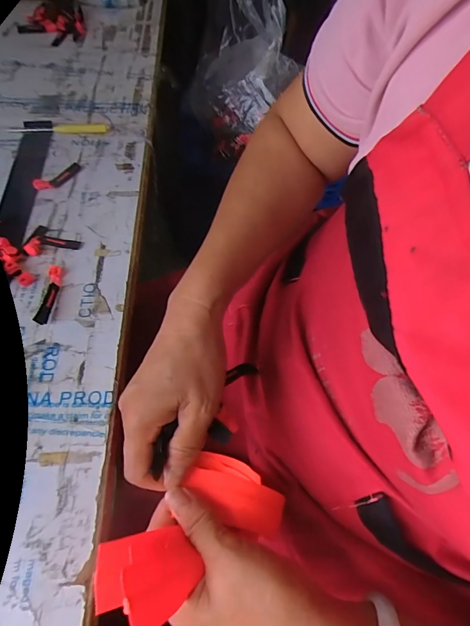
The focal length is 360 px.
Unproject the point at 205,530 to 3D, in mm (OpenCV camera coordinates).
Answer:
(-18, 136, 226)

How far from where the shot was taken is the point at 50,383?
33.6 centimetres

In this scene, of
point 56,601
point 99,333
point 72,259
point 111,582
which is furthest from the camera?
point 72,259

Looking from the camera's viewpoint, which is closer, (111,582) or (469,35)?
(469,35)

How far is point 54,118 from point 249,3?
0.515 meters

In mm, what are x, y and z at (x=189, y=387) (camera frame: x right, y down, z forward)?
(-30, 50, 240)

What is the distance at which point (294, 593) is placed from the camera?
0.677 ft

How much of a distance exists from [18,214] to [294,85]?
34.4 cm

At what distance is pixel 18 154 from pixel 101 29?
1.166 feet

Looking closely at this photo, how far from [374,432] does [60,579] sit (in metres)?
0.249

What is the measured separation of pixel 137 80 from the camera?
1.914ft

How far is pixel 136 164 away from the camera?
0.486 m

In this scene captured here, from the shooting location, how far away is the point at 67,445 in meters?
0.310

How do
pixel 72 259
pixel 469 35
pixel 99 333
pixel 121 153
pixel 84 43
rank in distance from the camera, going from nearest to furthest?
pixel 469 35 < pixel 99 333 < pixel 72 259 < pixel 121 153 < pixel 84 43

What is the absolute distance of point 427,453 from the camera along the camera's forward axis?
0.204m

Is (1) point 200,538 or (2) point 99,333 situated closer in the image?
(1) point 200,538

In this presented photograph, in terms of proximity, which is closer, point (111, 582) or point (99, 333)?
point (111, 582)

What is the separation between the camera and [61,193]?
0.455 metres

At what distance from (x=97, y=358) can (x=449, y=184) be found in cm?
31.4

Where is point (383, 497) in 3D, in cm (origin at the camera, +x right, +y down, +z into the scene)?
(10.6, 13.1, 25.6)

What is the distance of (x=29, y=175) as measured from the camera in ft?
1.521

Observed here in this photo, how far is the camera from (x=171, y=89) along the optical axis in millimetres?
896

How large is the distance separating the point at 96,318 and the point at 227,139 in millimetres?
524
